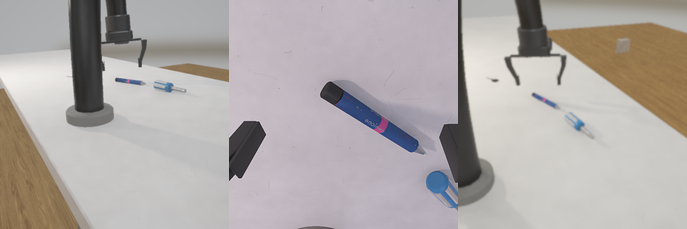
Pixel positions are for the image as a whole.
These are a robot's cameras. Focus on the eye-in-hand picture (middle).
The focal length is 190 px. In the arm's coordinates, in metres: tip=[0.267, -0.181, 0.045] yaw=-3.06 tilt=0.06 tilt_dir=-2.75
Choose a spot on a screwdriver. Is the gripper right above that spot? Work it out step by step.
Screwdriver: at (444, 190)
Going straight down, the gripper lands at: (352, 90)
Gap right in the picture ~ 0.089 m
Gap up in the picture ~ -0.109 m
Picture right, in the arm's axes = (cos(yaw), sin(yaw)) = (cos(-3.06), sin(-3.06)) = (-0.997, -0.082)
Picture up, in the arm's axes = (-sin(yaw), cos(yaw)) = (0.082, -0.997)
Move = gap right * picture right + gap up * picture up = 0.089 * (-0.997, -0.082) + (-0.109) * (0.082, -0.997) = (-0.098, 0.101) m
New position = tip + move = (0.267, -0.181) + (-0.098, 0.101) = (0.169, -0.080) m
Length of the move = sqrt((-0.098)**2 + 0.101**2) = 0.141 m
Lined up (within 0.02 m)? 0.141 >= 0.02, so no
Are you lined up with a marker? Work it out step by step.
Marker: at (369, 117)
Going straight down, the gripper lands at: (352, 90)
Gap right in the picture ~ 0.012 m
Gap up in the picture ~ -0.016 m
Picture right, in the arm's axes = (cos(yaw), sin(yaw)) = (cos(-3.06), sin(-3.06)) = (-0.997, -0.082)
Picture up, in the arm's axes = (-sin(yaw), cos(yaw)) = (0.082, -0.997)
Move = gap right * picture right + gap up * picture up = 0.012 * (-0.997, -0.082) + (-0.016) * (0.082, -0.997) = (-0.013, 0.015) m
New position = tip + move = (0.267, -0.181) + (-0.013, 0.015) = (0.254, -0.166) m
Length of the move = sqrt((-0.013)**2 + 0.015**2) = 0.01985 m
Lined up (within 0.02 m)? 0.01985 < 0.02, so yes
